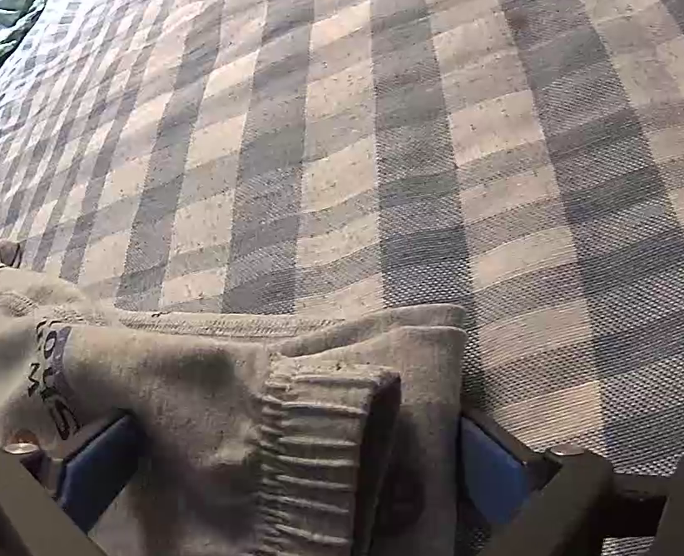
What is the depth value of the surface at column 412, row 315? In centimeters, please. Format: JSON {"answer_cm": 14.7}
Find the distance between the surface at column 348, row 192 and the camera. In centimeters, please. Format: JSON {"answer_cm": 22.3}
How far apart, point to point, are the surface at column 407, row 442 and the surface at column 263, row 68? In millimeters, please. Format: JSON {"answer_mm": 224}
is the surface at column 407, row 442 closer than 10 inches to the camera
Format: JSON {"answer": true}
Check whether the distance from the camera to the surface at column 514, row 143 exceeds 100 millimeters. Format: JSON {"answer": true}
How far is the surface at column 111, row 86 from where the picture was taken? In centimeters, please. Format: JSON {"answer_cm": 38.0}
